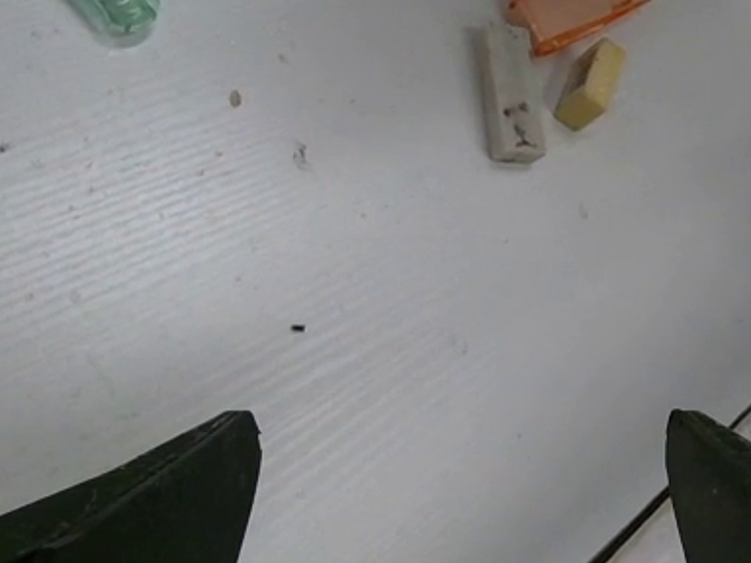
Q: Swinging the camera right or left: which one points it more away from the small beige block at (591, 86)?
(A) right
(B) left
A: (B) left
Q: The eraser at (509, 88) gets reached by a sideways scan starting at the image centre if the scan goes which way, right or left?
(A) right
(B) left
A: (A) right
